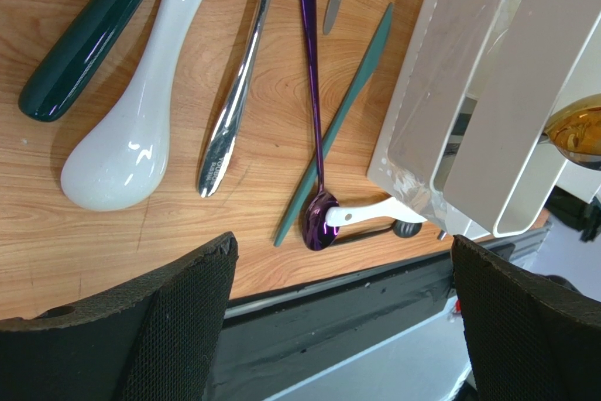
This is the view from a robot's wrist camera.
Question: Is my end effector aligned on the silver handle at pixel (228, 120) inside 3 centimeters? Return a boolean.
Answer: False

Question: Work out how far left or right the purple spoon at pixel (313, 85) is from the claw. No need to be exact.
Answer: Left by 2 centimeters.

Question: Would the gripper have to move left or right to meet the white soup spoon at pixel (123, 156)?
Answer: Left.

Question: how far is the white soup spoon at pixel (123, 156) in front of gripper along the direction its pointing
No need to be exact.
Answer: 4 centimeters.

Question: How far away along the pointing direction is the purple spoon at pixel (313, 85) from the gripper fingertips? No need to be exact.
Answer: 13 centimeters.

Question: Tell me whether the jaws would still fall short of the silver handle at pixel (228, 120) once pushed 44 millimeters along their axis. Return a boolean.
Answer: True

